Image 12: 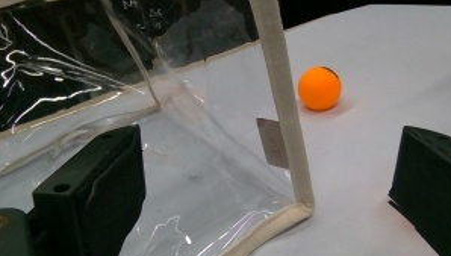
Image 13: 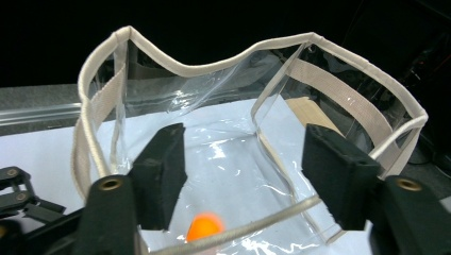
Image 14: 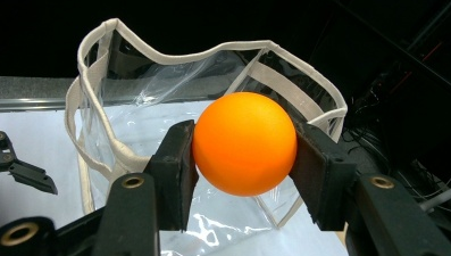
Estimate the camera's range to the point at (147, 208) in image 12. 8.9 inches
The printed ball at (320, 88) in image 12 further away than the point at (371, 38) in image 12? no
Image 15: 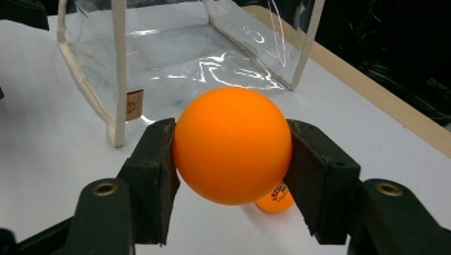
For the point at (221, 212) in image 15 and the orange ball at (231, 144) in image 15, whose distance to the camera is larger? the point at (221, 212) in image 15
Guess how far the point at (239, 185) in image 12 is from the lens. 9.1 inches
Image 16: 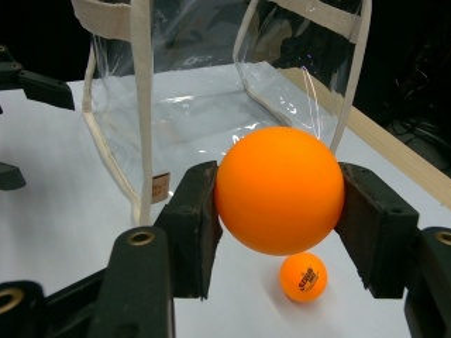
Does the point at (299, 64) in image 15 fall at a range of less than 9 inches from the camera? no
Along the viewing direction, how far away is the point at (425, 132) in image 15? 16.4 inches
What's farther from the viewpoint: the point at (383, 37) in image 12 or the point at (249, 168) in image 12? the point at (383, 37) in image 12
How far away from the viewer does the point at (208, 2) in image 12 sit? 7.1 inches
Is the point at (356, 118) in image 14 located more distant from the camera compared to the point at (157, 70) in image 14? yes
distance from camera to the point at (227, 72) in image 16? 21.0 inches
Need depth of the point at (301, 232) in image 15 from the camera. 9.6 inches
